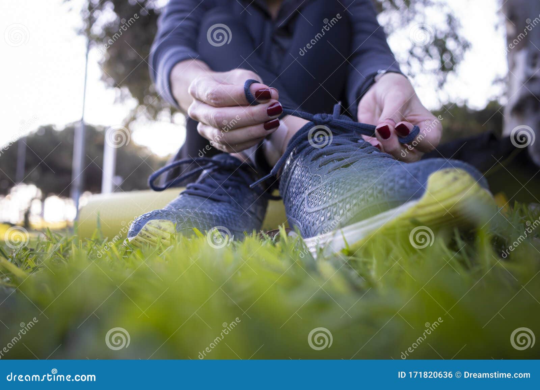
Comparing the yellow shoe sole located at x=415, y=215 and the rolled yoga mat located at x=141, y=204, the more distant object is the rolled yoga mat.
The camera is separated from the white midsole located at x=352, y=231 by 0.503 m.
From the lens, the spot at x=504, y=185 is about 1.237 m away.
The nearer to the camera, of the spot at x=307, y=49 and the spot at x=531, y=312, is the spot at x=531, y=312.
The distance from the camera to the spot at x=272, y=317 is 0.365 m.
